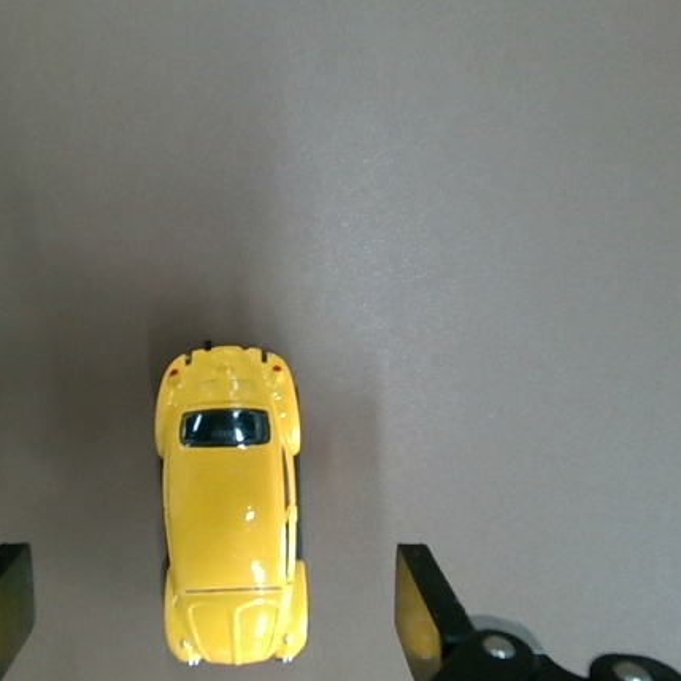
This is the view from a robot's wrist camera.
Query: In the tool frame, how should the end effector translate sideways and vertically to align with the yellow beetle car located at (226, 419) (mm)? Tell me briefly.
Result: You'd move 2 mm to the right and 31 mm up.
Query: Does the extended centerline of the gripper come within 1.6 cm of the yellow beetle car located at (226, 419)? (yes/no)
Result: No.
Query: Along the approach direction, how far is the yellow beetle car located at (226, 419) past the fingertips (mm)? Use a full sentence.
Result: Along the gripper's pointing direction, the yellow beetle car located at (226, 419) lies ahead of the fingertips by 25 mm.
